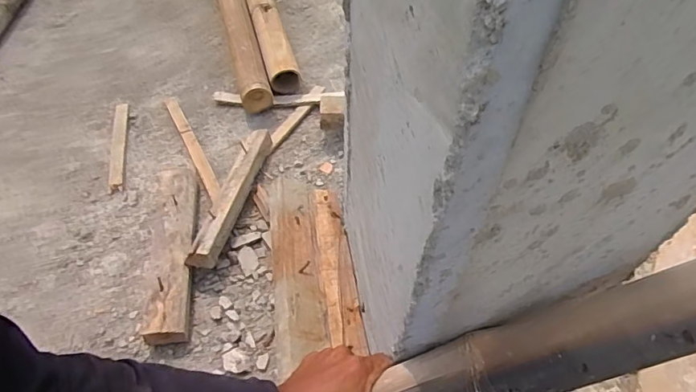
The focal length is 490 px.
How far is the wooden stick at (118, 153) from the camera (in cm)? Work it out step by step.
Endpoints: (121, 103), (114, 191)
Real size: about 16.9 cm
Size in the image = sqrt((121 - 114)^2 + (191 - 103)^2) = 88 px
Depth = focal length * real size / size in the image = 490 * 16.9 / 88 = 94.1 cm
